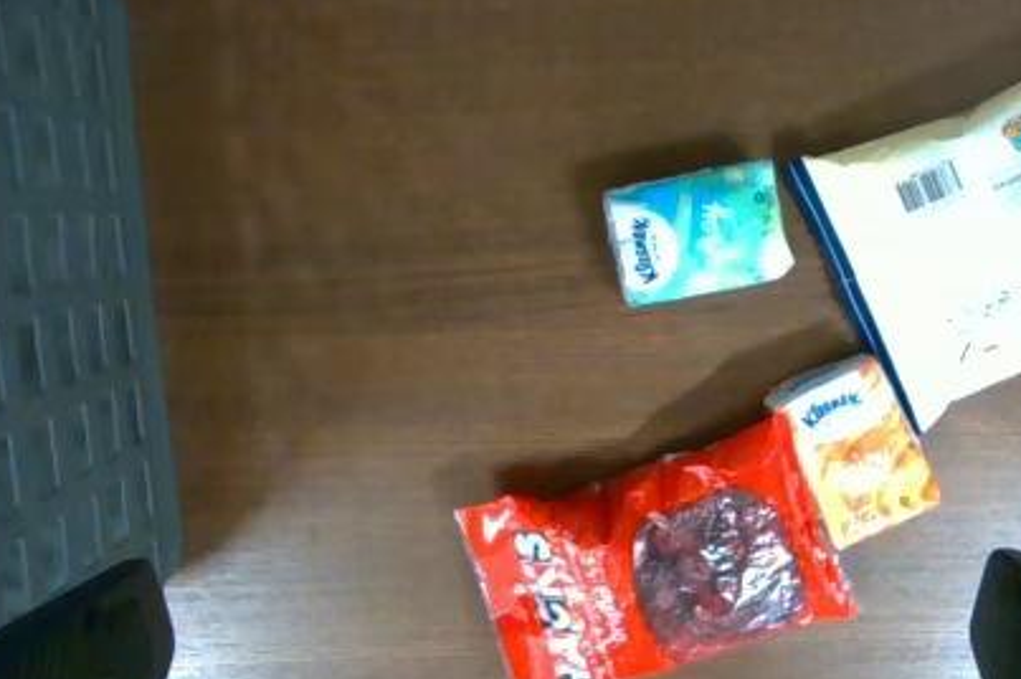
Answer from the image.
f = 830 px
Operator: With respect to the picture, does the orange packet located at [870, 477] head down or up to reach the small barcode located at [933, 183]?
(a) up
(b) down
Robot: (a) up
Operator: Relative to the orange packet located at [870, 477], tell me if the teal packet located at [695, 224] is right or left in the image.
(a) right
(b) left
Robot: (b) left
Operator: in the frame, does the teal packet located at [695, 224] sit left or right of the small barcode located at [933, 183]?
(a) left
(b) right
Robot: (a) left
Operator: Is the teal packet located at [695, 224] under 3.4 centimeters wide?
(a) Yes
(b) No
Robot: (b) No
